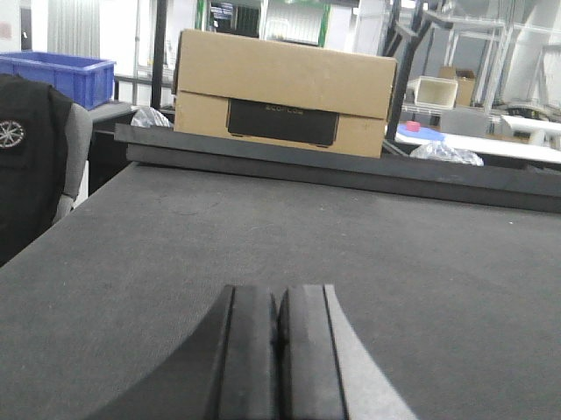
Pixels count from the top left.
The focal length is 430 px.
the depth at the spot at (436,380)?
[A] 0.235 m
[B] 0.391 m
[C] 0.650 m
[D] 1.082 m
B
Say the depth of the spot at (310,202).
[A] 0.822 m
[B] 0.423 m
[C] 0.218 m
A
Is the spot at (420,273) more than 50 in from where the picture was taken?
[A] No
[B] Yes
A
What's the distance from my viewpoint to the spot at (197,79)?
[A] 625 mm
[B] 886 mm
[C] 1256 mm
B
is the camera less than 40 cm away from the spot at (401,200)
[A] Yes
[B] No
B
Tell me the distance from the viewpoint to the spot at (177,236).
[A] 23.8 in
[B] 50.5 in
A
